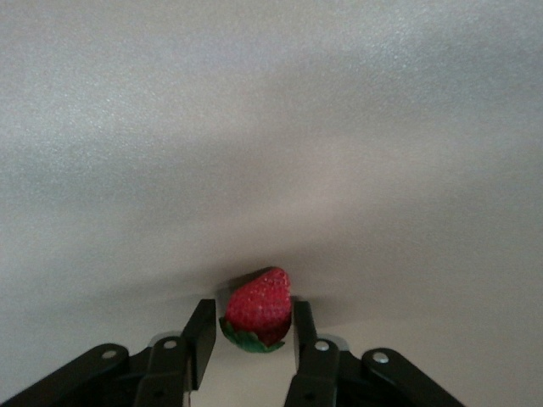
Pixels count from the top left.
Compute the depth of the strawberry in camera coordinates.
about 14.0 cm
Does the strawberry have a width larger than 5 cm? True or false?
false
